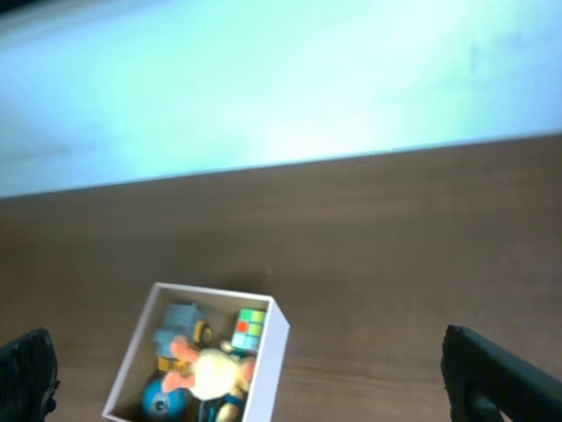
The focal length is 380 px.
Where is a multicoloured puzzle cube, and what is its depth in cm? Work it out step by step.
Position in the image: (248, 328)
Edges: (243, 349), (254, 309)
Span in pixels = √((254 - 243)² + (349 - 309)²) = 41 px
Physical span ≈ 5.6 cm
Distance from the camera = focal length × physical span / span in pixels = 380 × 5.6 / 41 = 51.9 cm
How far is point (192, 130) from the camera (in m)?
0.752
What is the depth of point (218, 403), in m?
0.499
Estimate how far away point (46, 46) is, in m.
0.644
